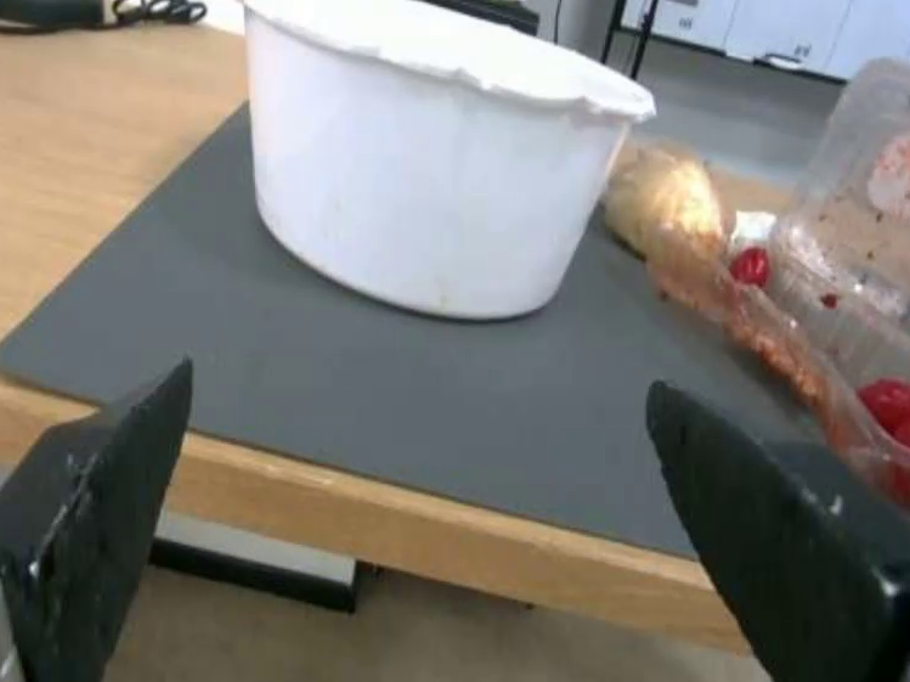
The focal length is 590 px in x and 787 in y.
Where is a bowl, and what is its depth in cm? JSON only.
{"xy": [422, 164], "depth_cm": 26.3}
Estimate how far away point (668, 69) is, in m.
2.749
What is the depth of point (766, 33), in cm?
253.8
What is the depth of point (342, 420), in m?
0.235
